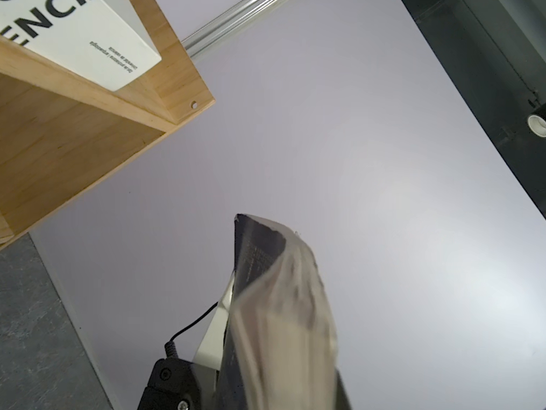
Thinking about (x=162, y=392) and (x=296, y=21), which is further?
(x=296, y=21)

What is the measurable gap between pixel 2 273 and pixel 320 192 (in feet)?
2.000

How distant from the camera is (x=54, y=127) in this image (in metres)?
0.418

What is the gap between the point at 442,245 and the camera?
0.761 m

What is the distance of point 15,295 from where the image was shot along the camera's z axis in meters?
0.668

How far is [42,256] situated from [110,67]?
2.280 feet

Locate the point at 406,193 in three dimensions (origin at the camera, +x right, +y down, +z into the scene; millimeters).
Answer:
(291, -25, 776)

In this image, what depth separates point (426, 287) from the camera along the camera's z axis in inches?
29.87

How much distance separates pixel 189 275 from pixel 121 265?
0.155 m

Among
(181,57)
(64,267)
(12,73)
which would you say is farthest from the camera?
(64,267)

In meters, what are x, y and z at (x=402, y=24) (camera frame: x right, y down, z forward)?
(0.296, -0.386, 0.797)

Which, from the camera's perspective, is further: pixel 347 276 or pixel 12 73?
pixel 347 276

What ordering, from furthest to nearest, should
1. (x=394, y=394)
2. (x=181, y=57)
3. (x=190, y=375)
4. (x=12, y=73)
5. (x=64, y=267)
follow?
(x=64, y=267)
(x=394, y=394)
(x=181, y=57)
(x=190, y=375)
(x=12, y=73)

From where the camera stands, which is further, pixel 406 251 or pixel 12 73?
pixel 406 251

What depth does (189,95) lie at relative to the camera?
406 millimetres

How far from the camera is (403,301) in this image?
0.761m

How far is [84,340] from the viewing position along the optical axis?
777 millimetres

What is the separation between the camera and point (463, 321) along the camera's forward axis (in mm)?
746

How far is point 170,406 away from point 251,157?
0.594 metres

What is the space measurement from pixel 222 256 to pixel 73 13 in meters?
0.654

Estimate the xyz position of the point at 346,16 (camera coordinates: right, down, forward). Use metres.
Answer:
(0.171, -0.406, 0.810)

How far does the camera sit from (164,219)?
819mm
